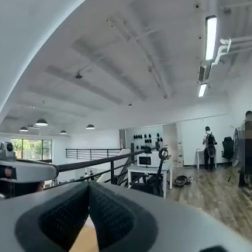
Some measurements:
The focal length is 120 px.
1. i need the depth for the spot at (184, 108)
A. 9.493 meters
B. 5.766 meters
B. 5.766 meters
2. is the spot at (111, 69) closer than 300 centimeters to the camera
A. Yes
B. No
B. No
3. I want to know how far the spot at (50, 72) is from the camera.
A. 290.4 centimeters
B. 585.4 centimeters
A. 290.4 centimeters
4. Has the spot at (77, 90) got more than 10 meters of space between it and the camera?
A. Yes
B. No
B. No
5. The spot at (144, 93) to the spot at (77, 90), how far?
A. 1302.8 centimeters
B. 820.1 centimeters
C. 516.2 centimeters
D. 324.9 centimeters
D. 324.9 centimeters
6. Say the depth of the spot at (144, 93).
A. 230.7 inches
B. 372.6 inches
A. 230.7 inches
